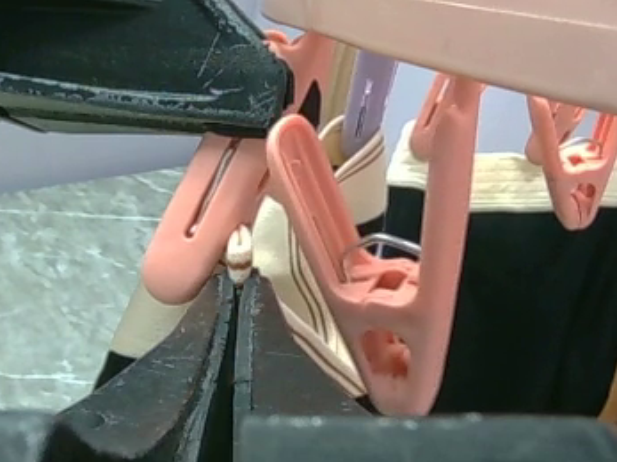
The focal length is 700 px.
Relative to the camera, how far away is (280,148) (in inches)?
5.21

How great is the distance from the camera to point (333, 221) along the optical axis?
137 mm

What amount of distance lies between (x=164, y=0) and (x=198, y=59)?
0.015m

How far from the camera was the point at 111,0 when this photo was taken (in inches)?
5.76

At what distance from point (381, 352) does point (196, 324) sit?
40 millimetres

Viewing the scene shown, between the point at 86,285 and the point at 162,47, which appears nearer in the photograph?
the point at 162,47

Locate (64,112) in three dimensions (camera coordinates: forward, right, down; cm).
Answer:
(15.7, -5.6, -2.7)

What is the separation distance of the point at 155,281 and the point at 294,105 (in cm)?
4.6

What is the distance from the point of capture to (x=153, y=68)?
0.476 ft

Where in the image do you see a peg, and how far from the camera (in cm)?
[216, 219], 14.2 cm

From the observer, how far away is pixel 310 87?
144 mm

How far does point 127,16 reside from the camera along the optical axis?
5.78 inches

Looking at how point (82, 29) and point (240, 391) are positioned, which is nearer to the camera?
point (240, 391)

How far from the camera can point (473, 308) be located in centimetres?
32.9

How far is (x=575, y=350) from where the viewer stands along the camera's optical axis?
326 mm

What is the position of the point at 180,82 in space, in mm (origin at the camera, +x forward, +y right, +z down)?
(144, -27, -31)

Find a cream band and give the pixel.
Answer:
(512, 183)

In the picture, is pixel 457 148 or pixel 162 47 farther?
pixel 162 47

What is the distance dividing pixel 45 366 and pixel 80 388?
0.037 metres
